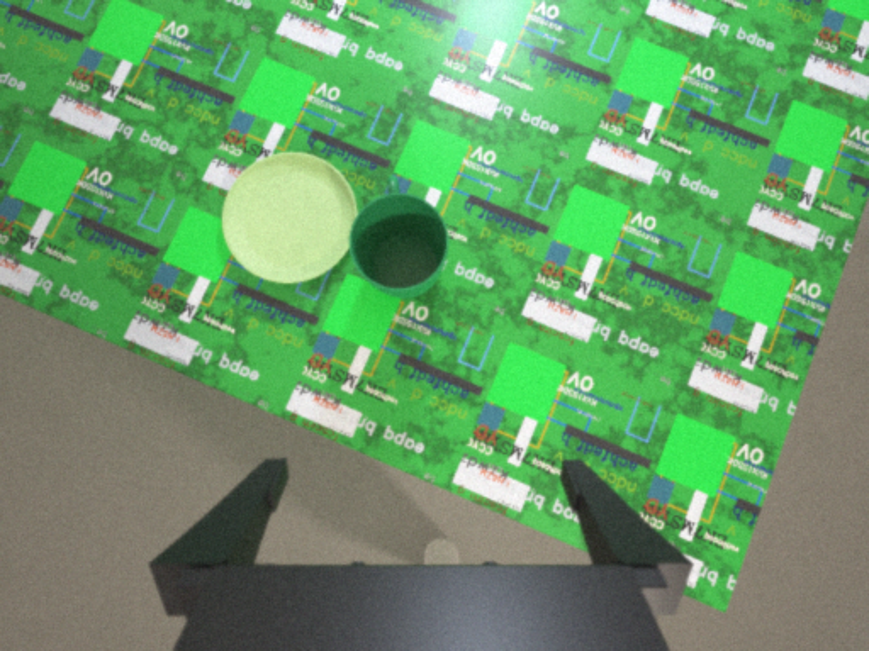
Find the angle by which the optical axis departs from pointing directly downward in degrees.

6°

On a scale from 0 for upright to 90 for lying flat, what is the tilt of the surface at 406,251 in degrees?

90°

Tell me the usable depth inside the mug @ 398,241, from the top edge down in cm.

9.3 cm

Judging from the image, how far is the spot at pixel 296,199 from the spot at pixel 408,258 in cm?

14.3 cm

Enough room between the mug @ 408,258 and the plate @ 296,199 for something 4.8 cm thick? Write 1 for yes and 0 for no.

0

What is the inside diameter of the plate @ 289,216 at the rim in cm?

14.3 cm

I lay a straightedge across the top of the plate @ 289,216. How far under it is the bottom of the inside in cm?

1.0 cm

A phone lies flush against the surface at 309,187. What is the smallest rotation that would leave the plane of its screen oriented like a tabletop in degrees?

0°

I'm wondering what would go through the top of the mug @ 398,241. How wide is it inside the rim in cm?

8.6 cm

